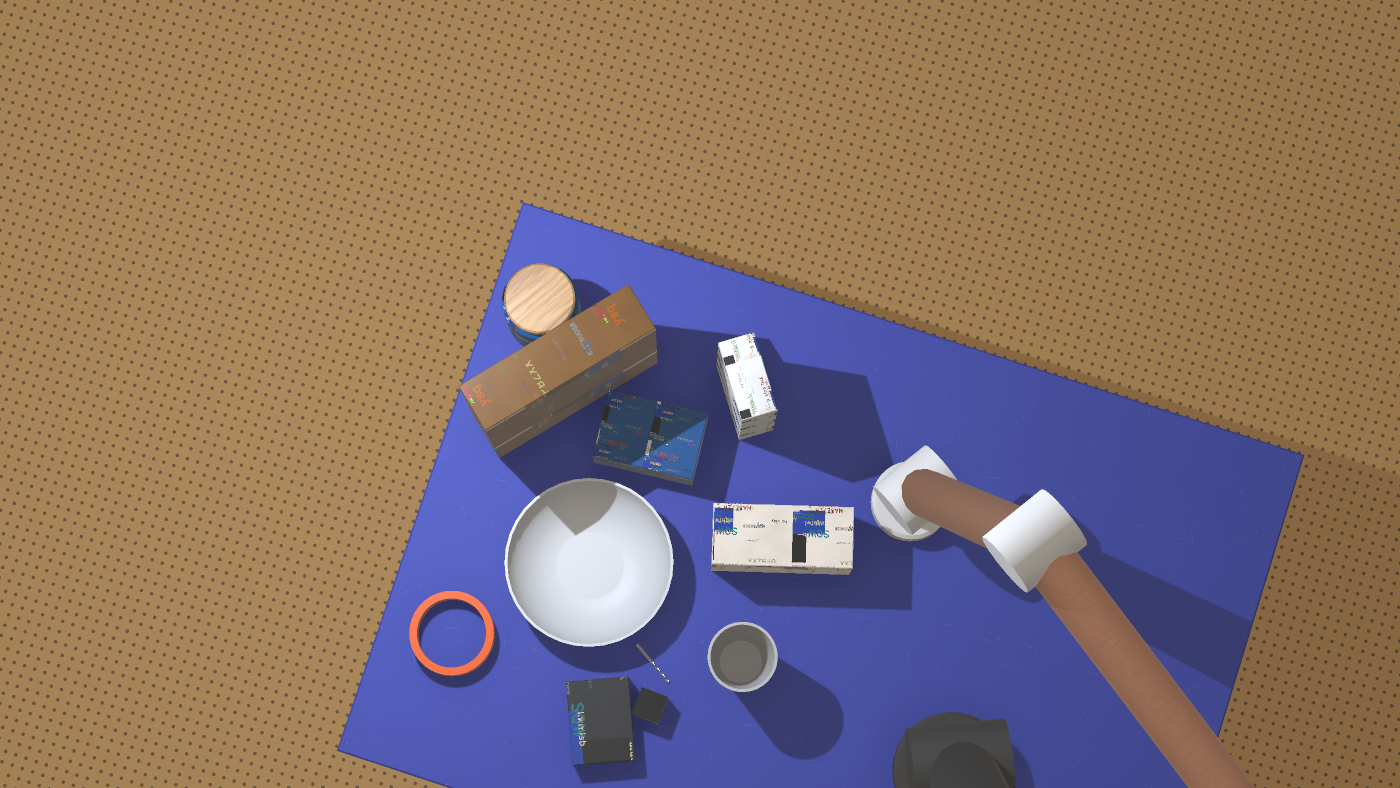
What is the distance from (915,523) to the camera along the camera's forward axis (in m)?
3.487

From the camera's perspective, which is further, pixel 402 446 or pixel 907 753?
pixel 402 446

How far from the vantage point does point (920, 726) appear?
358.4 cm

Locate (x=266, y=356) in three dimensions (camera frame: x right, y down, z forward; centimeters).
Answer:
(-56.5, -4.9, 428.1)

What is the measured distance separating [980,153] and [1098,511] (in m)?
0.809

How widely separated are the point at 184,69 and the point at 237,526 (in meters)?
0.609

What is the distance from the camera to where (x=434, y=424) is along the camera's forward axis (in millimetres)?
4271

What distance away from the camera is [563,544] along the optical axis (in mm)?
3638

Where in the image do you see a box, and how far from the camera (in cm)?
(650,437), 359.0 cm

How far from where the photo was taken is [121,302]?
4.289 metres

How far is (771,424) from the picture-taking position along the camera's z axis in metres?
3.600

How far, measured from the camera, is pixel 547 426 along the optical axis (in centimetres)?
363.8

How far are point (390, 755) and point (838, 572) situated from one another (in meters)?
0.532

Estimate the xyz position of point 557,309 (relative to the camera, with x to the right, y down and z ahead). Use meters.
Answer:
(-0.154, -0.091, 3.547)

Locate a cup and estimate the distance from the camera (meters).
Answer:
(742, 656), 3.624 meters

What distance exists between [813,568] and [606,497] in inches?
9.68

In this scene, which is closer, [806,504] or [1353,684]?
[806,504]

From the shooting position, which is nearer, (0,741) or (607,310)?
(607,310)

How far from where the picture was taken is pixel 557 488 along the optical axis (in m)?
3.602
